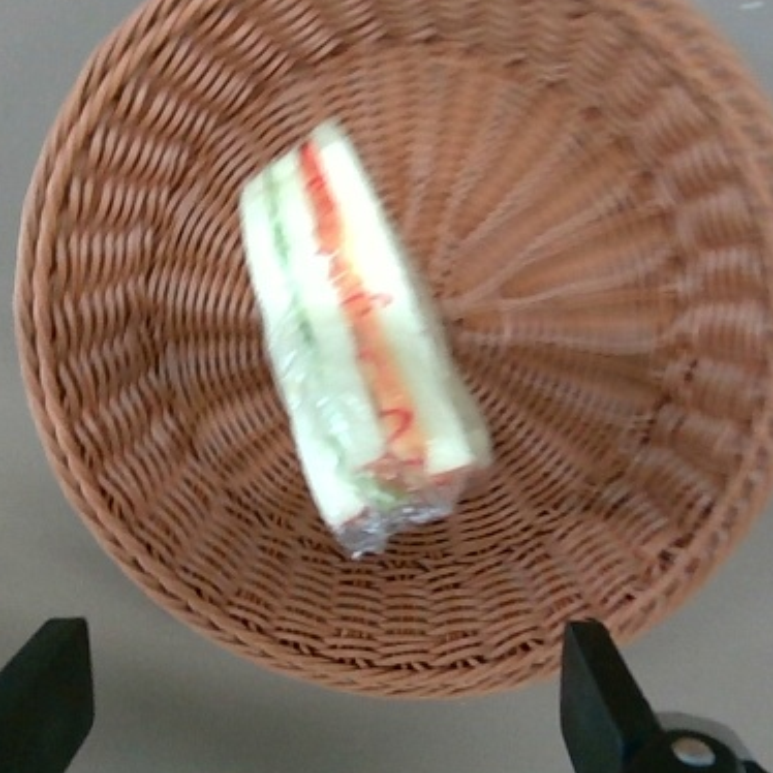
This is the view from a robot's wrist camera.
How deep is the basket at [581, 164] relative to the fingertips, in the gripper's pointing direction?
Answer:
Around 17.0 cm to go.
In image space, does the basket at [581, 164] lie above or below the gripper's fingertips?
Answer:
The basket at [581, 164] appears above the gripper's fingertips in the picture.
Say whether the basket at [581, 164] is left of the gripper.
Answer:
No
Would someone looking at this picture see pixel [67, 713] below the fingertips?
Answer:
Yes.
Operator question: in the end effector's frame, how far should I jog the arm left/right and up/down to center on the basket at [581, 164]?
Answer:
Move the gripper 8.7 cm right and 10.9 cm up.
